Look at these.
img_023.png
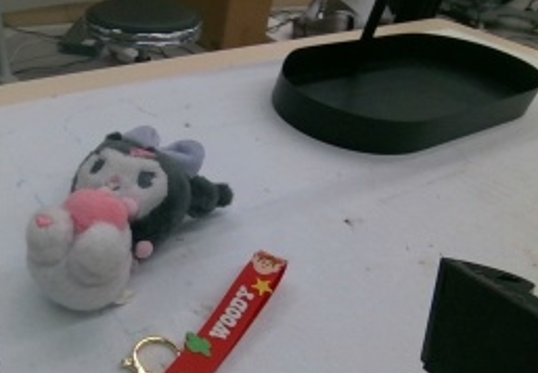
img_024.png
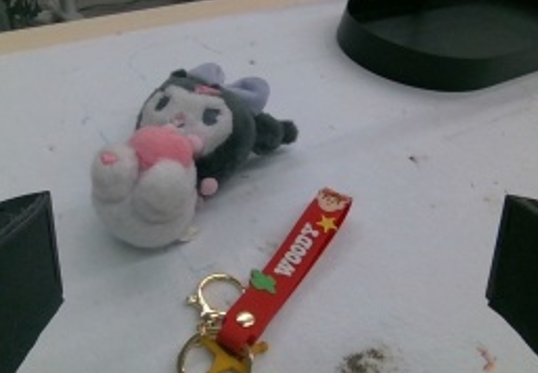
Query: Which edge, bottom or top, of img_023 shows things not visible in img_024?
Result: Top
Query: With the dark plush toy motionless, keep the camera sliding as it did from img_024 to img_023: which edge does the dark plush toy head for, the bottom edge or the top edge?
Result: The bottom edge
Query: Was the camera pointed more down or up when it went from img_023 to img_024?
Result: Down
